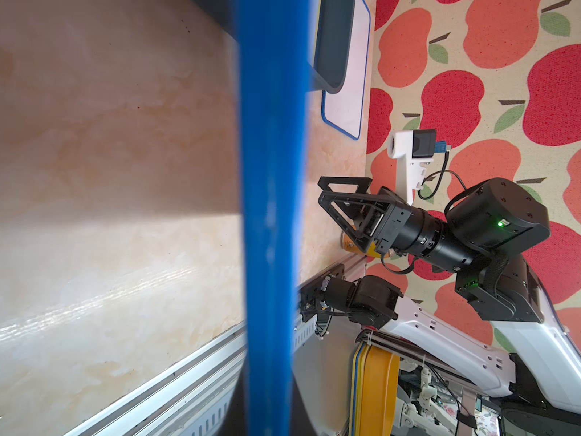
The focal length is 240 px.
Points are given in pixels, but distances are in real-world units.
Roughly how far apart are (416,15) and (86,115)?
0.837m

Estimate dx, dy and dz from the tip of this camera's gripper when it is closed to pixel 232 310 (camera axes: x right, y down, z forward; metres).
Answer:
(-0.074, 0.073, 0.244)

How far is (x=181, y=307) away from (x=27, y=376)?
128 millimetres

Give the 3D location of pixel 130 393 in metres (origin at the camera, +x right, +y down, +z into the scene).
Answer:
(-0.161, 0.165, 0.233)

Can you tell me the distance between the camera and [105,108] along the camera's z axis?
187 millimetres

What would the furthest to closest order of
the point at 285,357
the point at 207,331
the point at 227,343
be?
the point at 227,343 > the point at 207,331 > the point at 285,357

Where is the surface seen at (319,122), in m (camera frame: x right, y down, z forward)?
(0.053, -0.176, 0.482)

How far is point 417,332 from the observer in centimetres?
46.4

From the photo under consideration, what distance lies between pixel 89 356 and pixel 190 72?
271 mm

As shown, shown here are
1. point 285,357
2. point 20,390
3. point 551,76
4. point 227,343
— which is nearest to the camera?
point 285,357

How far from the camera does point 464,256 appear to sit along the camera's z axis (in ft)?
1.015

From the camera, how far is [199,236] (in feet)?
0.914

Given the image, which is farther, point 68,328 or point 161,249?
point 161,249

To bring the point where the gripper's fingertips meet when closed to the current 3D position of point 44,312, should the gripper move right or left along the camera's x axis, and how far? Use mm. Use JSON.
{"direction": "left", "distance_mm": 180}

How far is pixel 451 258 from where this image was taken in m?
0.314

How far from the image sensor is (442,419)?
1.116 meters

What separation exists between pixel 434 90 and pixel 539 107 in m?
0.209

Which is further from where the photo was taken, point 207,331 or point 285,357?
point 207,331

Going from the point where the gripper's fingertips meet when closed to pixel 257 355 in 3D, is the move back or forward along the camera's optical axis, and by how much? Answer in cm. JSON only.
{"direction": "back", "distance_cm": 4.0}

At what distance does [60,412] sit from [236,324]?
7.80 inches

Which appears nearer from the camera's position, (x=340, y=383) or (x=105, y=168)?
(x=105, y=168)

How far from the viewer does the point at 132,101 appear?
0.667 ft

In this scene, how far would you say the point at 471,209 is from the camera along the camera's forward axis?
28.3cm

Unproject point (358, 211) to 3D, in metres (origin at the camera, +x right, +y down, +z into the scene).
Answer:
(0.081, -0.008, 0.308)

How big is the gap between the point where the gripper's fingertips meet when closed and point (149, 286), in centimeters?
19.5

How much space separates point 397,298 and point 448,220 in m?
0.232

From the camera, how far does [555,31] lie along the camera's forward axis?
1.841 ft
